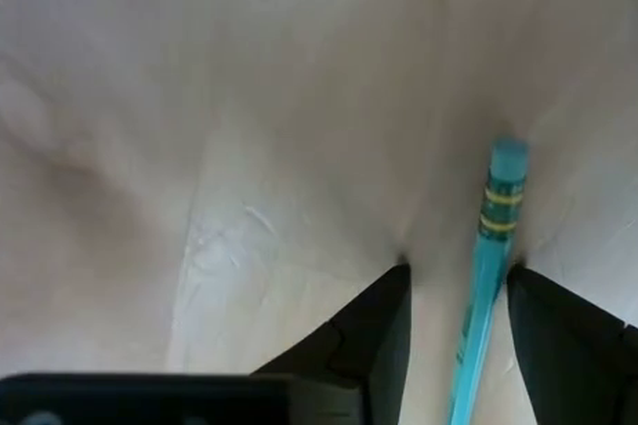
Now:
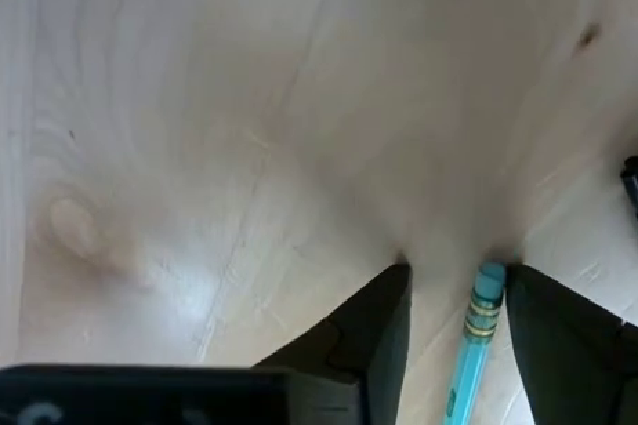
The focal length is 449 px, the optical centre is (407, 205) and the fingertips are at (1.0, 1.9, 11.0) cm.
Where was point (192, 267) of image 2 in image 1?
[163, 170]
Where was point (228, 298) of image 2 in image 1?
[207, 201]
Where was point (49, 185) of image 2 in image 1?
out of view
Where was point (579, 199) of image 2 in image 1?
[620, 52]
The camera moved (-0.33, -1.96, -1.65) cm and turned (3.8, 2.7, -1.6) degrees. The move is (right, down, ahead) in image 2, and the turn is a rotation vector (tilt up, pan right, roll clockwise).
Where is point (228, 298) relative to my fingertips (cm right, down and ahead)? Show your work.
Same point in image 1: (207, 201)
Lens distortion: small
With the camera's turn undone = (207, 201) rotated by (-3.8, -2.7, 1.6) degrees = (181, 225)
Disparity in y = 225 - 298 = -73 px
Pixels from centre = 225 - 205 = 20 px
Depth = (focal length × move down - pixels from centre × move ahead) / disparity = (449 × (-1.96) - 20 × (-1.65)) / (-73) = (-880.04 - (-33)) / (-73) = -847.04 / (-73) = 11.6 cm
Right of the camera = (x - centre x) × depth / focal length = (228 - 407) × 11.6 / 449 = -4.6 cm
Down from the camera = (y - centre y) × depth / focal length = (298 - 205) × 11.6 / 449 = 2.4 cm
Offset = (right, down, depth) - fingertips = (-4.6, 2.4, 11.6) - (1.0, 1.9, 11.0) = (-5.6, 0.5, 0.6) cm
Between the fingers? no
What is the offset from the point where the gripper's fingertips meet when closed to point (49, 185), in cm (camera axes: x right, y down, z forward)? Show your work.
Same point in image 1: out of view, so can't triangulate
Estimated depth ≈ 9.8 cm
Right of the camera = (x - centre x) × depth / focal length = (49 - 407) × 9.8 / 449 = -7.8 cm
Down from the camera = (y - centre y) × depth / focal length = (185 - 205) × 9.8 / 449 = -0.4 cm
Offset = (right, down, depth) - fingertips = (-7.8, -0.4, 9.8) - (1.0, 1.9, 11.0) = (-8.8, -2.3, -1.2) cm
Between the fingers? no
